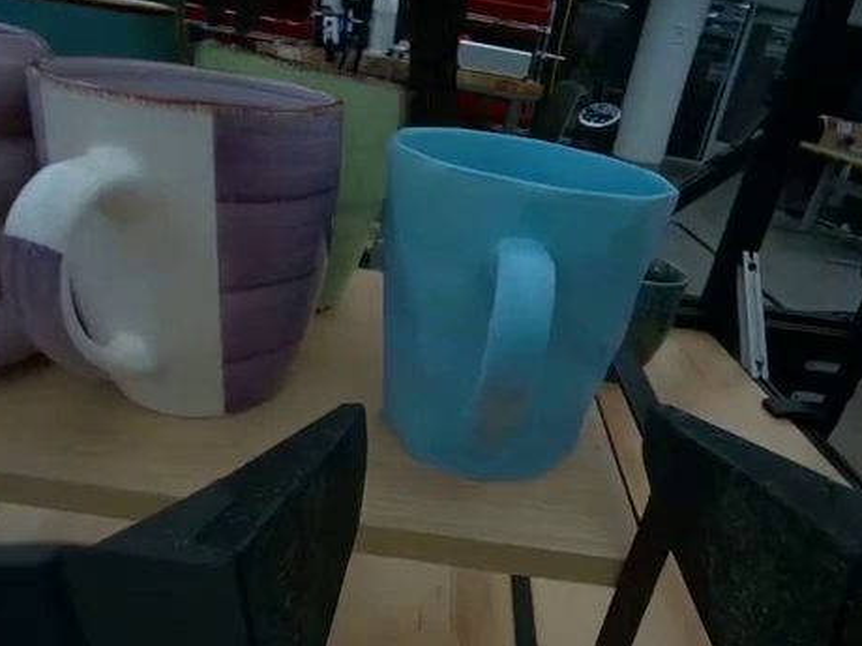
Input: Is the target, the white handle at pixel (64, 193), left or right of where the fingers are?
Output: Left
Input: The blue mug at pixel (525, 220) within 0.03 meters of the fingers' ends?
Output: No
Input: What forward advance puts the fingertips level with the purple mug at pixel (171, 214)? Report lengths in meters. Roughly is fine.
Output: About 0.06 meters
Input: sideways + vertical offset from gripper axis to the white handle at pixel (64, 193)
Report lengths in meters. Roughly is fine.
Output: Left: 0.10 meters; up: 0.04 meters
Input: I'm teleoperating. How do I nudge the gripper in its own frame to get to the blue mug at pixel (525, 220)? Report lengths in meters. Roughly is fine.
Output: Right: 0.01 meters; up: 0.03 meters; forward: 0.05 meters
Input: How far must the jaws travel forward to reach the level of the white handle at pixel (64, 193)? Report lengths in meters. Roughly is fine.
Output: About 0.04 meters
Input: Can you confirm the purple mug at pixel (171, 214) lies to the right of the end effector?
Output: No
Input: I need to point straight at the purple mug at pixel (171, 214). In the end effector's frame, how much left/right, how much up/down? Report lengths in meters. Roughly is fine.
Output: Left: 0.09 meters; up: 0.03 meters
